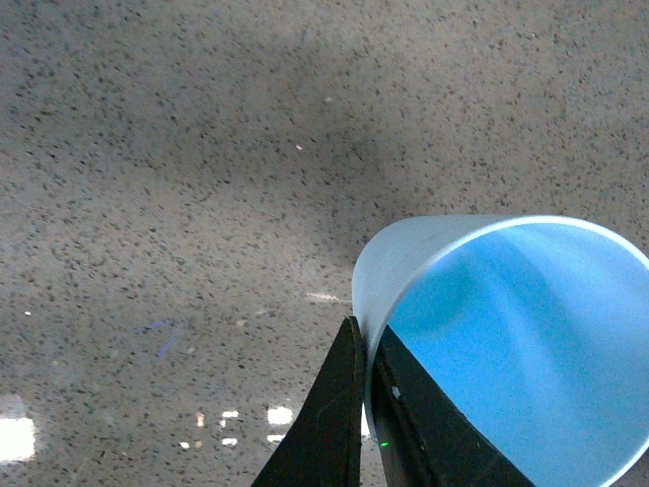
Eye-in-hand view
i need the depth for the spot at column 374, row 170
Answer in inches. 8.3
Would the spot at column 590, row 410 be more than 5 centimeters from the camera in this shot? Yep
